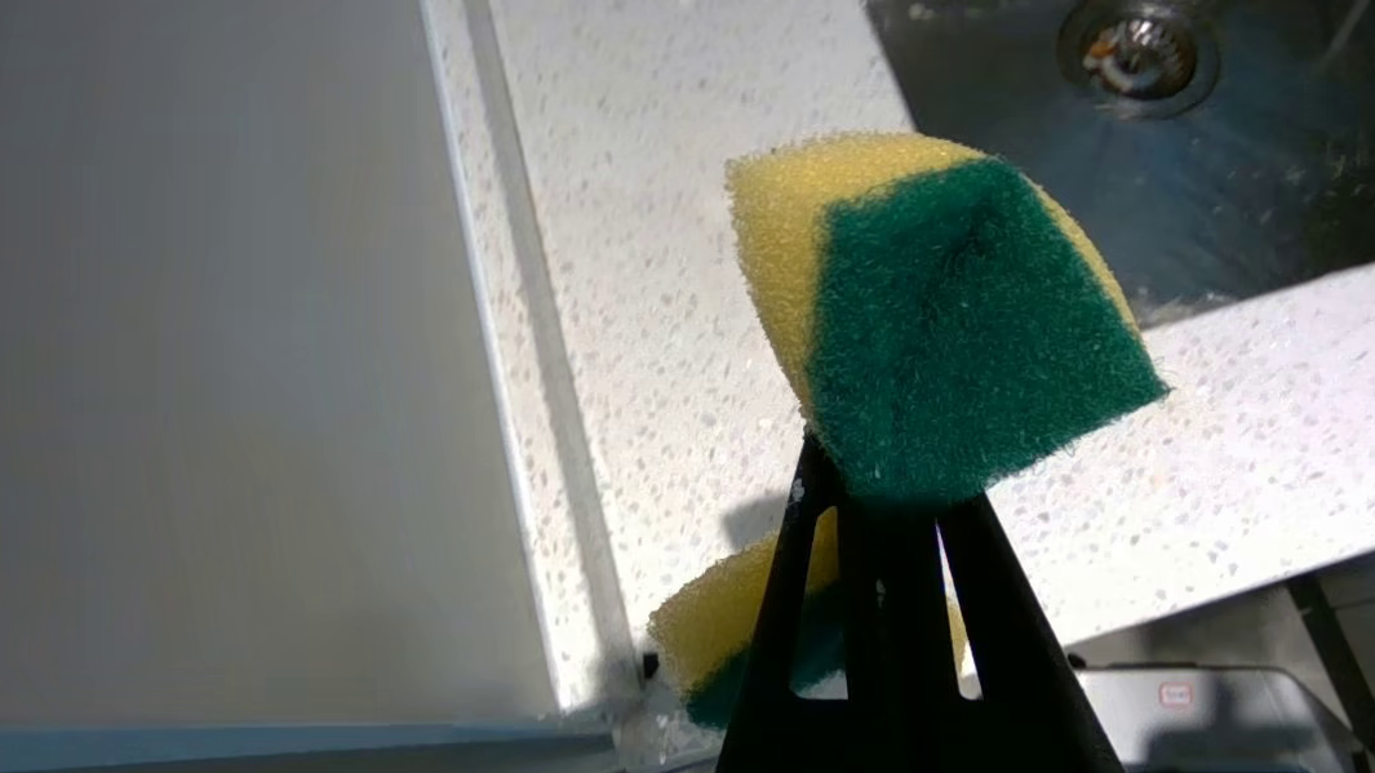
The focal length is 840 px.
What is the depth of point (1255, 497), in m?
0.292
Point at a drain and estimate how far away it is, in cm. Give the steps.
Location: (1132, 47)
Endpoints: (1058, 56), (1218, 64)
Size in pixels = √((1218 - 1058)² + (64 - 56)²) = 160 px
Actual size ≈ 11.9 cm
Depth = focal length · actual size / size in pixels = 840 · 11.9 / 160 = 62.5 cm
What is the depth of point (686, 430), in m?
0.303
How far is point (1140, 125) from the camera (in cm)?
60.5
